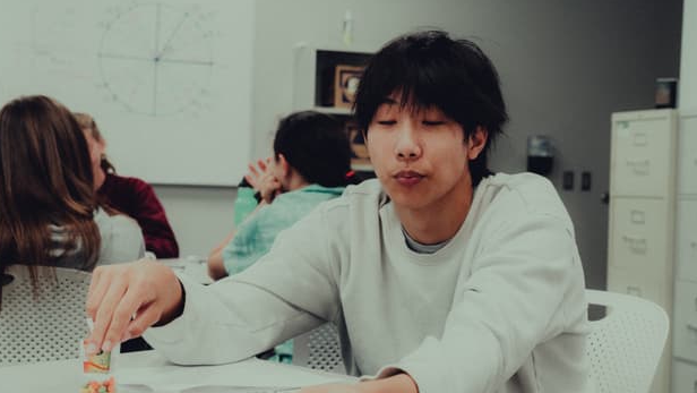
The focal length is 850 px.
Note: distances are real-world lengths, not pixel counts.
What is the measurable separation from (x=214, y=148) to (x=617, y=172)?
1.97m

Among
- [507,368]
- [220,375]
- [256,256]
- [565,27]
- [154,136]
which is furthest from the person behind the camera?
[565,27]

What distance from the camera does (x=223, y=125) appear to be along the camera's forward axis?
437 cm

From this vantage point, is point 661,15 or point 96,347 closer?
point 96,347

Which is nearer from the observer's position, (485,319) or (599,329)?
(485,319)

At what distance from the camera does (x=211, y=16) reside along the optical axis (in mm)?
4324

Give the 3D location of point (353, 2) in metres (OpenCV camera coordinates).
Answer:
(0.03, -1.07, 4.70)

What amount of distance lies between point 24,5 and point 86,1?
0.29 meters

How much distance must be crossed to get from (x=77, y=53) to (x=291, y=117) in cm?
179

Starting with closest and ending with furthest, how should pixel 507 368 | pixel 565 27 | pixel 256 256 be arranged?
pixel 507 368
pixel 256 256
pixel 565 27

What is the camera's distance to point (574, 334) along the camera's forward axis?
3.88 feet

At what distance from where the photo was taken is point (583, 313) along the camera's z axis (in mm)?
1191

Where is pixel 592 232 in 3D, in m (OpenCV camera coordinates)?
(1.53, 0.23, 5.36)

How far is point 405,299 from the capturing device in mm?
1339

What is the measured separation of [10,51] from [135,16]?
2.00 feet

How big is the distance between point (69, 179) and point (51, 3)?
221 cm

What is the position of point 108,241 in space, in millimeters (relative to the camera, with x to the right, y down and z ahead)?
(-627, 118, 2223)

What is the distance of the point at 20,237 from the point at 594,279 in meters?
4.19

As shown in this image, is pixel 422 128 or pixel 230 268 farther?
pixel 230 268

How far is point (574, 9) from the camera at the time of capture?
5.24m

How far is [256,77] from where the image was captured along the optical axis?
447cm

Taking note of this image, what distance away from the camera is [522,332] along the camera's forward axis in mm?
1035

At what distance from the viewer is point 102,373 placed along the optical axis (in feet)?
3.54
